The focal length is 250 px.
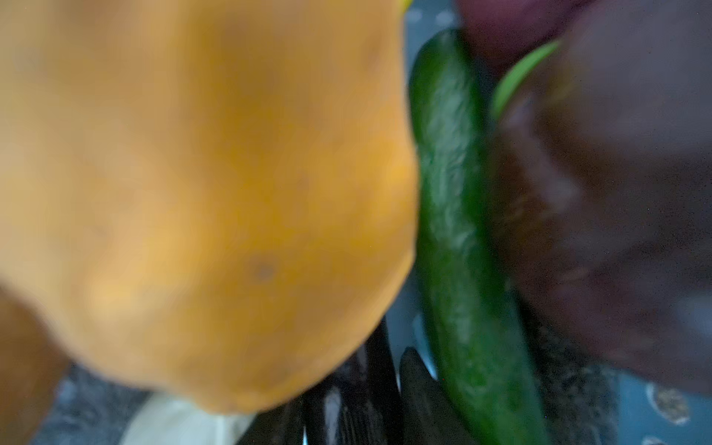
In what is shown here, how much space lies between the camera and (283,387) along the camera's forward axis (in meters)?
0.06

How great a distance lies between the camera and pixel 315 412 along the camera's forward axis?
71 millimetres

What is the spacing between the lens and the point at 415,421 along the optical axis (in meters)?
0.07

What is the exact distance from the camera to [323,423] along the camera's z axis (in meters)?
0.07

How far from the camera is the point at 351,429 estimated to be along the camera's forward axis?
69 millimetres

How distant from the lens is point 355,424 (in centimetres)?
6.9

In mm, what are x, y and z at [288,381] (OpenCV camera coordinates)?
(-15, 34, 58)

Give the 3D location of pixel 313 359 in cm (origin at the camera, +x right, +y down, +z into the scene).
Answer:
(-0.9, 3.1, 6.0)

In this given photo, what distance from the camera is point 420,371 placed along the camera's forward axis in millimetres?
78

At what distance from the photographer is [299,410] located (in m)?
0.07

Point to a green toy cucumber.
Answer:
[458, 230]
